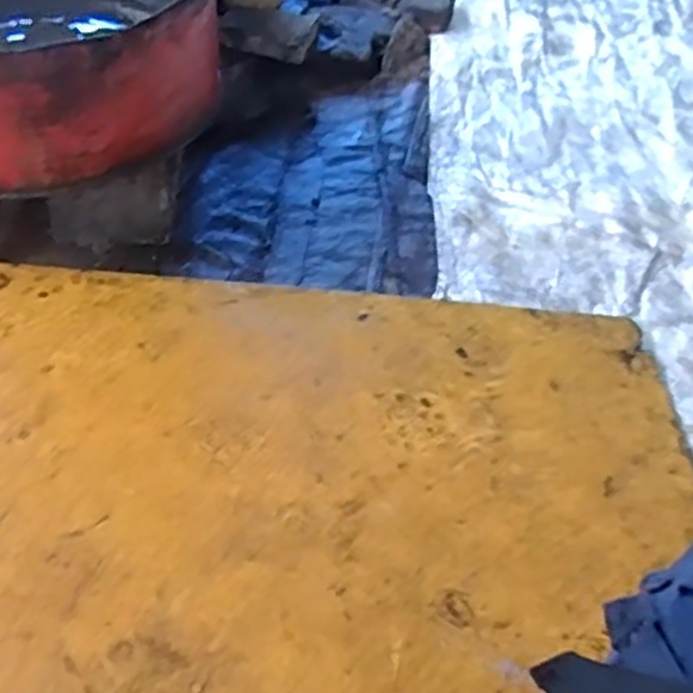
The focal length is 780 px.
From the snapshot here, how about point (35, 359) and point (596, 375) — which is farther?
point (596, 375)

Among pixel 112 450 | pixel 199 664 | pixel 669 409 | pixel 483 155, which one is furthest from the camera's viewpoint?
pixel 483 155

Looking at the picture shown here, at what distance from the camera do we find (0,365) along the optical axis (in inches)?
39.31

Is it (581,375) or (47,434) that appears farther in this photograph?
(581,375)

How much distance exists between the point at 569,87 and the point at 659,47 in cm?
27.3

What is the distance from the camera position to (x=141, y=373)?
1.026 meters

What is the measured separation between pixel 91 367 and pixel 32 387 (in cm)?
7.8

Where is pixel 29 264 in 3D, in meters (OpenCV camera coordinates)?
(-0.474, -0.123, 1.136)

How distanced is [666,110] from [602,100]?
0.119 meters

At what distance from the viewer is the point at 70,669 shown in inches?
30.75

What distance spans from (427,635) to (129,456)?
405 millimetres

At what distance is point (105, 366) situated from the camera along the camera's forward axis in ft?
3.360

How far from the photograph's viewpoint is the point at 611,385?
1107 millimetres

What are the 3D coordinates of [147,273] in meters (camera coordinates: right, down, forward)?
(-0.298, -0.108, 1.147)

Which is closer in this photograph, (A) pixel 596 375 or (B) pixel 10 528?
(B) pixel 10 528

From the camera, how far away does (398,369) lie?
108.2 centimetres

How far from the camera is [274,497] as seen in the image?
0.932 m

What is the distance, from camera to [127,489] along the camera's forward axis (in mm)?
916

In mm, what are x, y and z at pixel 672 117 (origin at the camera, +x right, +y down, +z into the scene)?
(619, -438, 1558)

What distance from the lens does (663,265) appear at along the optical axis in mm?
1301

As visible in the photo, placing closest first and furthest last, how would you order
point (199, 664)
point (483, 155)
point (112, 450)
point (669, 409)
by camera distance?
point (199, 664)
point (112, 450)
point (669, 409)
point (483, 155)

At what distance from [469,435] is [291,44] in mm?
853

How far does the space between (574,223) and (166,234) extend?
2.212 feet
